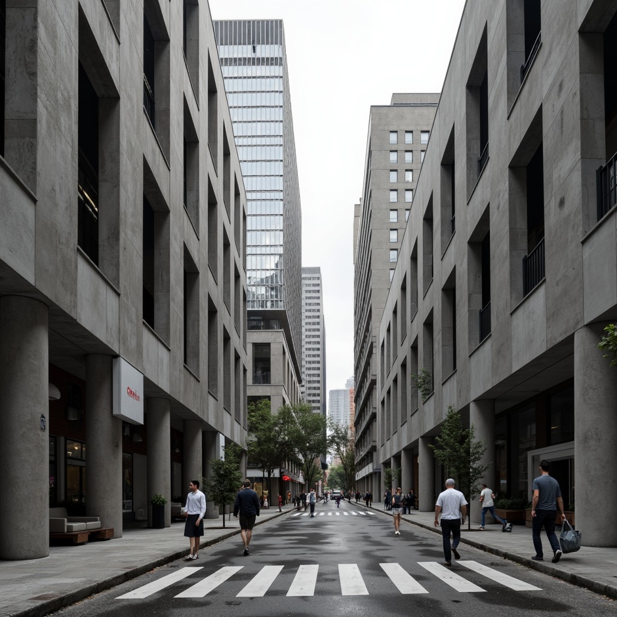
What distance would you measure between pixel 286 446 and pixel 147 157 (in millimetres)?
45490

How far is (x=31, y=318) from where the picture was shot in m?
15.5

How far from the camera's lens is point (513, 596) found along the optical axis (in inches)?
419

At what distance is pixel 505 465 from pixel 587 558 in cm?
2133

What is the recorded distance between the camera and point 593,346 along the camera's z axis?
16789mm

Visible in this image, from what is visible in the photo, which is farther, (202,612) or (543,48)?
(543,48)

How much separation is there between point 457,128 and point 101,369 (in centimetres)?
1942

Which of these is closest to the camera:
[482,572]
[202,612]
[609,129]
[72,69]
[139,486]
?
[202,612]

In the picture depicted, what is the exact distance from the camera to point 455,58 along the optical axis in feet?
111

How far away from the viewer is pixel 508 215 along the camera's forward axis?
78.6 feet

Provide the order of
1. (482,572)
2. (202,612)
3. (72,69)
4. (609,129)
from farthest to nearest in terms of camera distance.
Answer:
(609,129)
(72,69)
(482,572)
(202,612)

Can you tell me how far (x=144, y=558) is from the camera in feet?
50.5

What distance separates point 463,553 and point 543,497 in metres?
4.32

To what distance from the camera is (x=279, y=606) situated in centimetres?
987

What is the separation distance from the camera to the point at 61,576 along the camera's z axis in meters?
12.3

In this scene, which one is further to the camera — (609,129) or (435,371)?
(435,371)

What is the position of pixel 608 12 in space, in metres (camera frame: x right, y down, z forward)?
(6.77, -6.66, 16.92)

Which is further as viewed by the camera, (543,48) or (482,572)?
(543,48)

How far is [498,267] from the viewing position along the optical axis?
2529 cm

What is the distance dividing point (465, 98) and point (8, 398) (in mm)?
23023

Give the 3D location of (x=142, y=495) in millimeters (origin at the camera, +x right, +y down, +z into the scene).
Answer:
(-8109, 9139, 37007)

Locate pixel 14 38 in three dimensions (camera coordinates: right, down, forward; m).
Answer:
(-5.91, -5.42, 15.24)

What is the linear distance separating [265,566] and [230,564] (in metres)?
0.98
